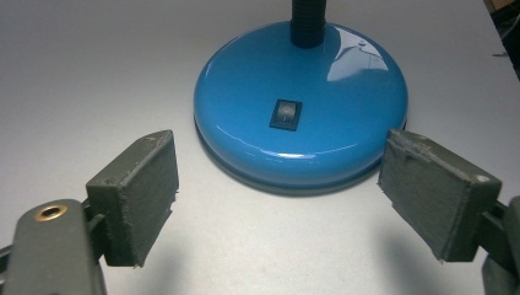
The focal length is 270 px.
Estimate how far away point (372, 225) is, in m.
0.14
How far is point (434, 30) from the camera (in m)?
0.23
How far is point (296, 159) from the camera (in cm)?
14.2
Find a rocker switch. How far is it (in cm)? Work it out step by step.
Position in the image: (285, 114)
Edges: (273, 112), (298, 117)
Size in the image = √((298 - 273)² + (117 - 112)²) = 25 px
Actual size ≈ 1.5 cm
Depth = focal length · actual size / size in the image = 270 · 1.5 / 25 = 16.2 cm
